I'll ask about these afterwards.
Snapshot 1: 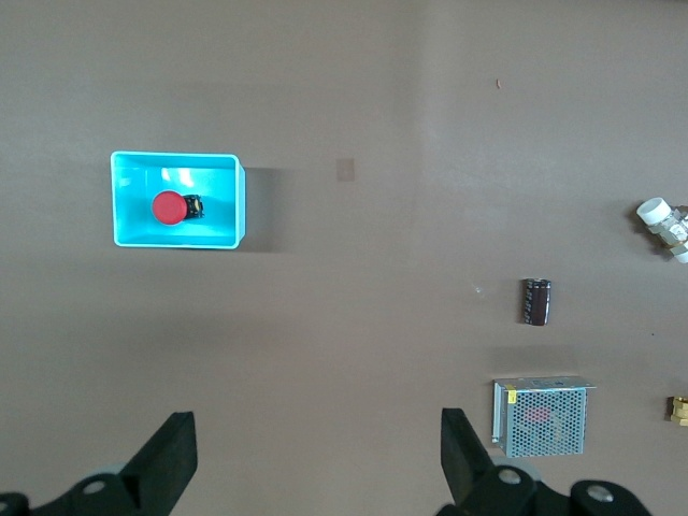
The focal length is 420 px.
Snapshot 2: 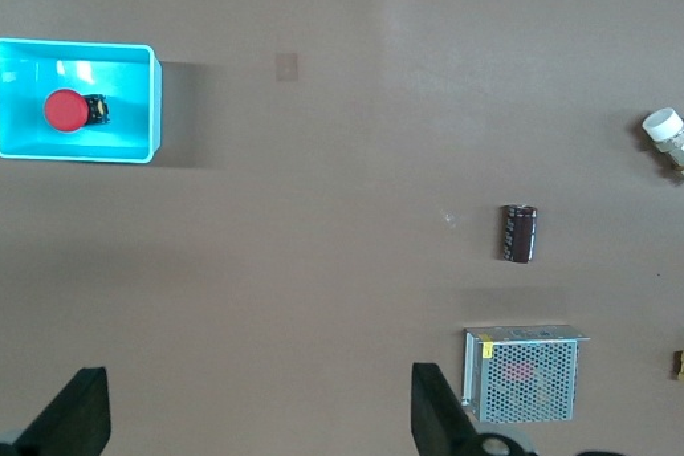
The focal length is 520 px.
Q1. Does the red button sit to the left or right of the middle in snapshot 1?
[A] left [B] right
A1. [A] left

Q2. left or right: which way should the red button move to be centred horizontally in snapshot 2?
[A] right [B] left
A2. [A] right

